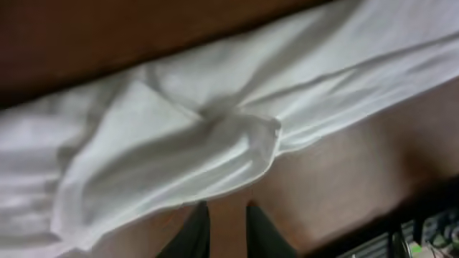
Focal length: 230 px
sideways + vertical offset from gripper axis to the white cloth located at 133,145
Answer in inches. left by 3.4 in / down by 1.3 in
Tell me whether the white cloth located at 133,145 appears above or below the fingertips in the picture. above
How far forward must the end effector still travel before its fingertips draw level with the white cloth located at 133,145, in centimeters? 11.1 cm
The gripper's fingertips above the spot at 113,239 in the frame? yes
